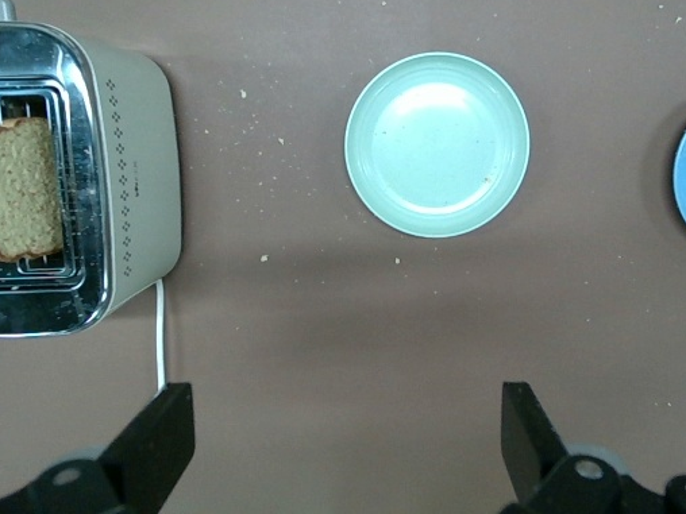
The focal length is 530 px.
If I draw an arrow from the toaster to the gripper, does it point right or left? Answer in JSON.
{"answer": "right"}
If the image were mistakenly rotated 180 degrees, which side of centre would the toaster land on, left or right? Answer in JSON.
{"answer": "right"}
